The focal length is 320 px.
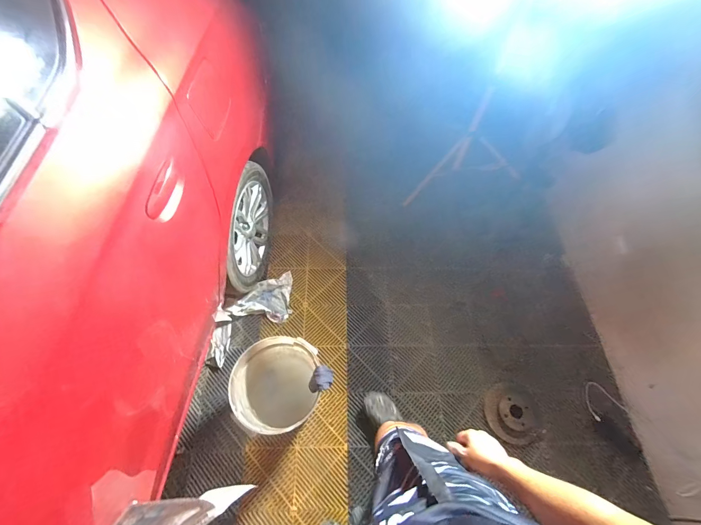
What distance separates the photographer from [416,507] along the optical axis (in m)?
0.47

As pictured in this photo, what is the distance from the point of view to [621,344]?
126.1 centimetres

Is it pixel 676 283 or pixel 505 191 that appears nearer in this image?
pixel 676 283

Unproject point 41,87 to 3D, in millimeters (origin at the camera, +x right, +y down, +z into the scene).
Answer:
(-507, -288, 526)

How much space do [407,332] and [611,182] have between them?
950 mm

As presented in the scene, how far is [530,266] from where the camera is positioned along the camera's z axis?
1.58m

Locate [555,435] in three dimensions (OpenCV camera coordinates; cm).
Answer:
(77.2, 65.1, 120.8)

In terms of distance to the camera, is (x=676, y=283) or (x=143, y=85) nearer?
(x=143, y=85)

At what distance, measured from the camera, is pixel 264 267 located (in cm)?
153.8

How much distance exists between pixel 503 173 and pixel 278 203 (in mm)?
1128

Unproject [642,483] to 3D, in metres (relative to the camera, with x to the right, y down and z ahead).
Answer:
(1.017, 0.770, 1.118)

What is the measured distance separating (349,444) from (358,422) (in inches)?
3.39

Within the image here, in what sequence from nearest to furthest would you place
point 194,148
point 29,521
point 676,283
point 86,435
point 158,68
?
point 29,521
point 86,435
point 158,68
point 194,148
point 676,283

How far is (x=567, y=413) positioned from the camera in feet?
4.08

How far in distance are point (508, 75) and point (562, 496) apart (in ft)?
4.84

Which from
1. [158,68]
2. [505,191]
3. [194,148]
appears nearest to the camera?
[158,68]

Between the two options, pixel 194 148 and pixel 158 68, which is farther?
pixel 194 148

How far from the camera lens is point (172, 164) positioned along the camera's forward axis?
2.437 ft

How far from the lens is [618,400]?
125.9cm

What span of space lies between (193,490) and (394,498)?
3.116ft

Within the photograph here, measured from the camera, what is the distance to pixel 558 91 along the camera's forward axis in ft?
3.81

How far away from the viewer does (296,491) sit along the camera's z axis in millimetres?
1138

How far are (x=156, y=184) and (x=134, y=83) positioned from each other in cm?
20.5
